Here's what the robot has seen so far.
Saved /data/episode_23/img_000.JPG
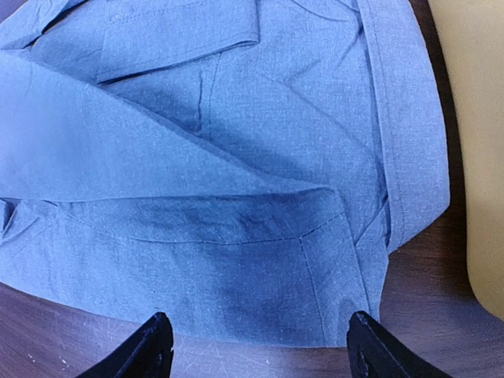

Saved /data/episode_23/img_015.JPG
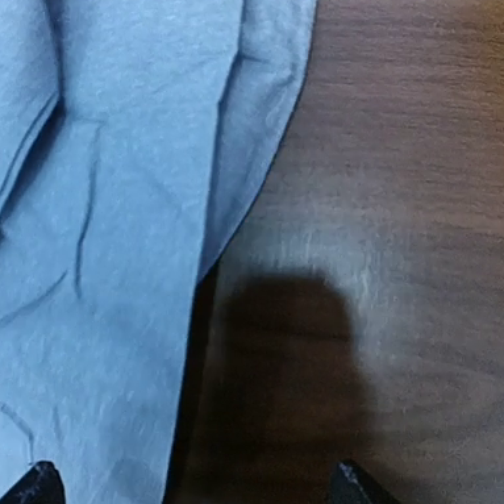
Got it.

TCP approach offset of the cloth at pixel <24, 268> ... 5.7 centimeters
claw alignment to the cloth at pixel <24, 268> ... 5.3 centimeters to the left, 2.9 centimeters up
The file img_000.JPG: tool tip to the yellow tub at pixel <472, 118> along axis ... 4.6 centimeters
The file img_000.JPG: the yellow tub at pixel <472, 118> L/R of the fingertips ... right
